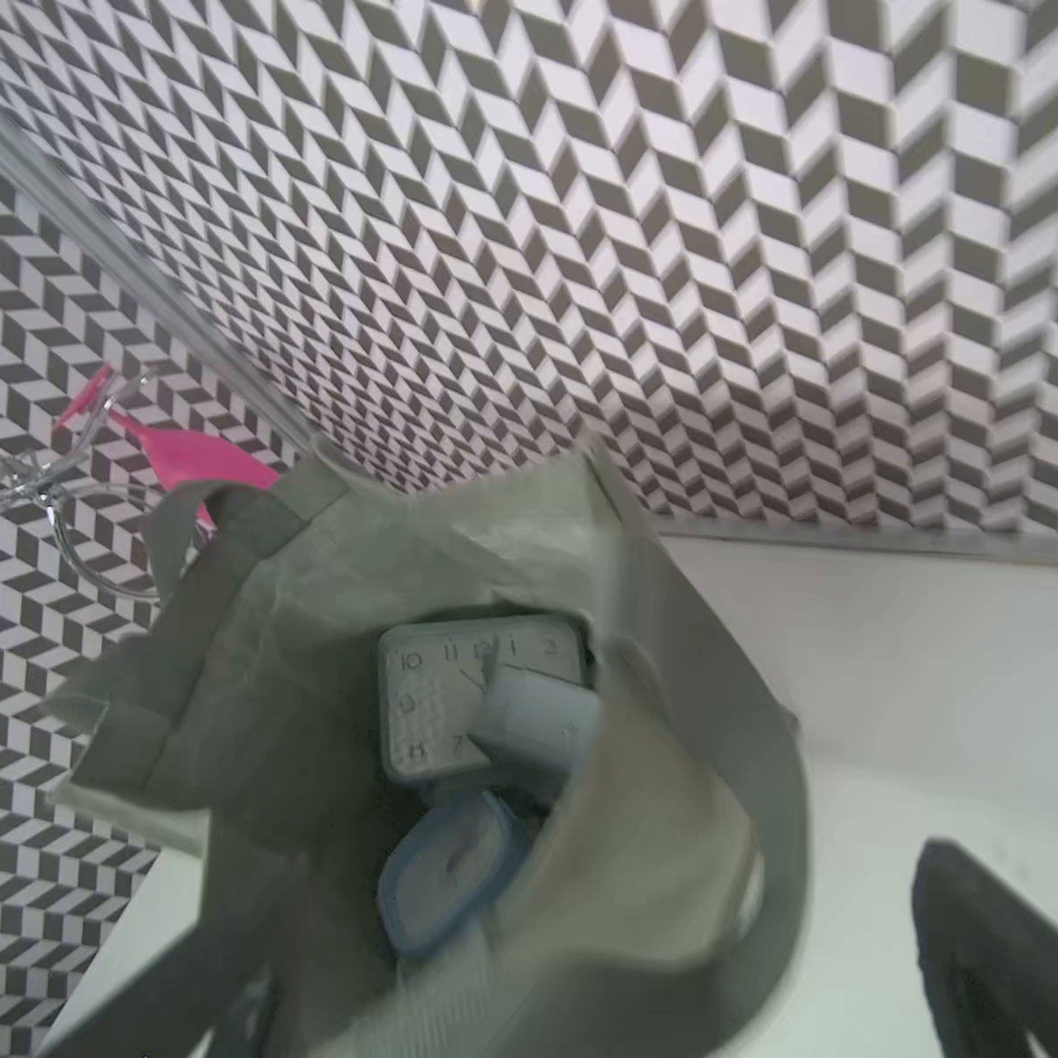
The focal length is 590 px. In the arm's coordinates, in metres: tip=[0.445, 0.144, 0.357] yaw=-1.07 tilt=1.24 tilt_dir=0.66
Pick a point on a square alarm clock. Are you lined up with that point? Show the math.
Square alarm clock: at (467, 698)
Going straight down, the gripper lands at: (817, 1052)
Error right in the image ≈ -0.143 m
Error up in the image ≈ 0.151 m
Image right, in the arm's axes = (cos(yaw), sin(yaw)) = (cos(-1.07), sin(-1.07)) = (0.480, -0.877)
Image up, in the arm's axes = (-sin(yaw), cos(yaw)) = (0.877, 0.480)
Move = error right × image right + error up × image up = -0.143 × (0.480, -0.877) + 0.151 × (0.877, 0.480) = (0.064, 0.198) m
Goal = tip + move = (0.445, 0.144) + (0.064, 0.198) = (0.509, 0.342) m
Length of the move = √(0.064² + 0.198²) = 0.208 m
Lined up (within 0.02 m)? 0.208 ≥ 0.02, so no
